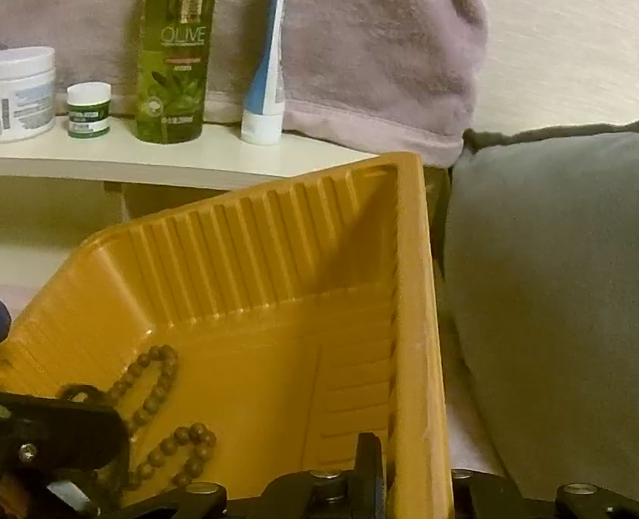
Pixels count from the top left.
Q: Estimate the camera's range to the spot at pixel x=338, y=314.
A: Around 26.6 cm.
Q: What depth does the camera see the beads at x=159, y=391 at?
A: Around 26.1 cm.
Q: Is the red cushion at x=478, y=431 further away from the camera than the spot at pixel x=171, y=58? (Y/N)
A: I can't find the red cushion in this picture.
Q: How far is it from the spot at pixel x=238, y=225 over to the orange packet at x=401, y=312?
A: I can't find the orange packet in this picture.
